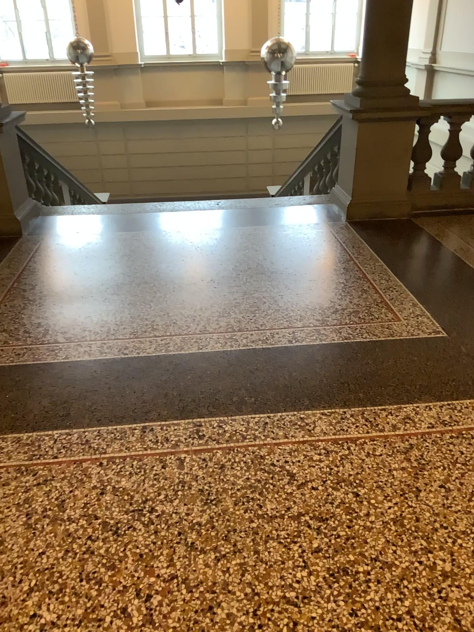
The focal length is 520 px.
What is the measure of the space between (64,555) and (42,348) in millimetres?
1362

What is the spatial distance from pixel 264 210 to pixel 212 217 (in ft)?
1.75

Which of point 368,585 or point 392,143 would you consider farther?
point 392,143

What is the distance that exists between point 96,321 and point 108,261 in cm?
91

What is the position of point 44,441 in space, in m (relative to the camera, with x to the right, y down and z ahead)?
(-0.78, 0.54, 2.13)

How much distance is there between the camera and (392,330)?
2879mm

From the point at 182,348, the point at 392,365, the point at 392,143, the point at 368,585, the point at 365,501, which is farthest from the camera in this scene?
the point at 392,143

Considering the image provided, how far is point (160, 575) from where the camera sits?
1.60 m

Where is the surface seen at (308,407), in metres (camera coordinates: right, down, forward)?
(0.32, 0.43, 2.31)

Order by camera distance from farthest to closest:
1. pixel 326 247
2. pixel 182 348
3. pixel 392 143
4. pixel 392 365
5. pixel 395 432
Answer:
1. pixel 392 143
2. pixel 326 247
3. pixel 182 348
4. pixel 392 365
5. pixel 395 432

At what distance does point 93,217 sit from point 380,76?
273 cm

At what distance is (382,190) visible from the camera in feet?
14.9

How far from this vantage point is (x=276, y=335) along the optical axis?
286 cm

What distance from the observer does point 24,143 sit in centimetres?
447

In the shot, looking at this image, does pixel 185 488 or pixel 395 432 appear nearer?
pixel 185 488

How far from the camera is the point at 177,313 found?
3119 mm

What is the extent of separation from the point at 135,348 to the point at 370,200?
2704 mm

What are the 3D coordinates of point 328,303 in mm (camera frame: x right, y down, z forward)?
(562, -33, 3191)

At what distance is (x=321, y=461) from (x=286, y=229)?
2753mm

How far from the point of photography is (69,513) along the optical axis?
5.93 ft

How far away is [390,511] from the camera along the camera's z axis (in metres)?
1.80

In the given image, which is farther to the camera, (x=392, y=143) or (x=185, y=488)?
(x=392, y=143)

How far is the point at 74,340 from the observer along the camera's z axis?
2.86m
